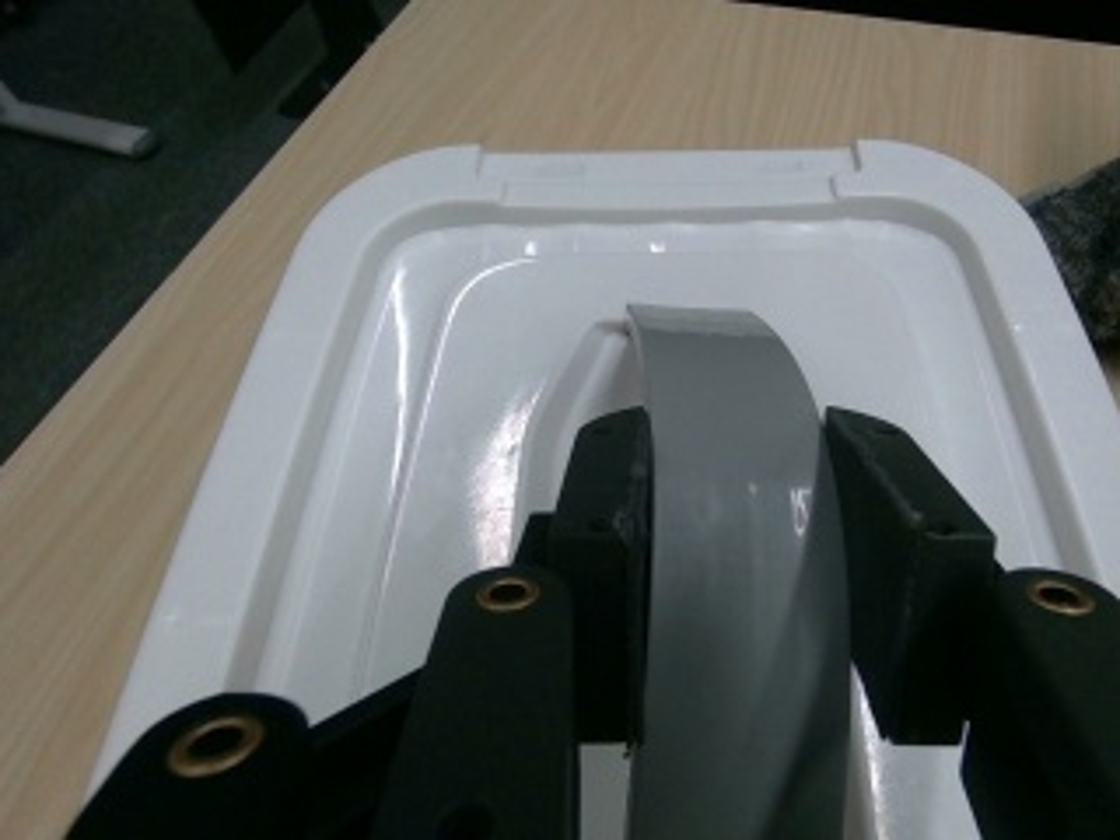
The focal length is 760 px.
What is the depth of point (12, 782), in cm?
26.0
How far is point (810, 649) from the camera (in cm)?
7.8
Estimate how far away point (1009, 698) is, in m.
0.064
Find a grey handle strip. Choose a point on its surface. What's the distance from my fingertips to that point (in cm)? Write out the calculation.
Where the fingertips would meet: at (733, 470), depth ~ 11.4 cm
Grey handle strip: at (743, 754), depth ~ 7.4 cm
Forward = object depth - fingertip depth = 7.4 - 11.4 = -4.0 cm
Right of the fingertips ~ -0.2 cm
Down from the fingertips ~ 2.5 cm
Total distance = sqrt(forward**2 + right**2 + down**2) = sqrt((-4.0)**2 + (-0.2)**2 + 2.5**2) = 4.7 cm
